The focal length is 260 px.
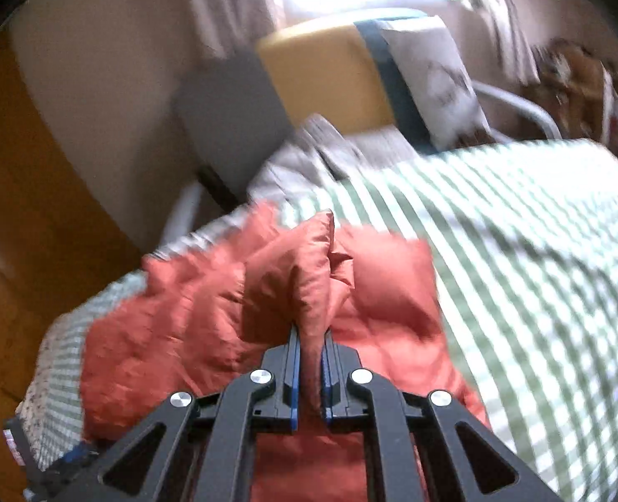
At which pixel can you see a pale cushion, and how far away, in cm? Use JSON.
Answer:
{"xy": [432, 81], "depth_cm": 70.3}

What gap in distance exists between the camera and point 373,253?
225 millimetres

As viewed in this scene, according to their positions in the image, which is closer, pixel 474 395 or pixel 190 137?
pixel 474 395

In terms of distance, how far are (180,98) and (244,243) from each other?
864 millimetres

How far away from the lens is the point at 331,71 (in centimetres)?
78.3

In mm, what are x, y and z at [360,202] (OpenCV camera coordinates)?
(78, -73, 380)

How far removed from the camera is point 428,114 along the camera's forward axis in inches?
31.07

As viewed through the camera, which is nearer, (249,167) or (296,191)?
(296,191)

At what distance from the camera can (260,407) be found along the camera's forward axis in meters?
0.065

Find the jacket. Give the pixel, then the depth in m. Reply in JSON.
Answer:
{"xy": [307, 285], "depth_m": 0.112}

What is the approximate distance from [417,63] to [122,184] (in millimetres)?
1527

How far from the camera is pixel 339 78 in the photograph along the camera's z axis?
0.797 m

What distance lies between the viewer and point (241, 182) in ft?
3.112

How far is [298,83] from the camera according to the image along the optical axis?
800 mm

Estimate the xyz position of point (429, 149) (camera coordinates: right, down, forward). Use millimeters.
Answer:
(441, -380, 828)

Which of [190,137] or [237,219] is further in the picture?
[190,137]

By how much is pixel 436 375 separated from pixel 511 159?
409 millimetres

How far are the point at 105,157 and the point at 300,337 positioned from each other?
5.054 feet

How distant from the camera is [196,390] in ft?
0.571
